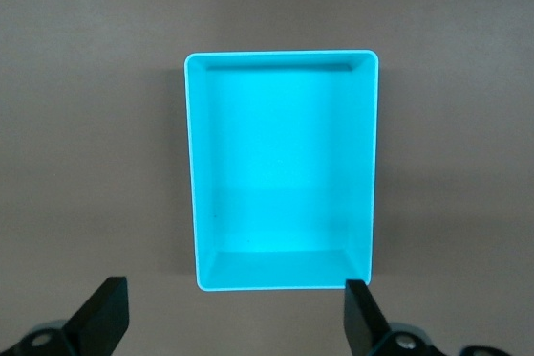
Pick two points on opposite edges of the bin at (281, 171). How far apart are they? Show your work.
True span ≈ 24.5 cm
Opposite edges: (190, 172), (375, 168)
Span in the image = √((375 - 190)² + (172 - 168)²) = 185 px
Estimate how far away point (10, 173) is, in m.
0.581
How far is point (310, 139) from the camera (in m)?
0.566
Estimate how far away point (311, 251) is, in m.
0.592
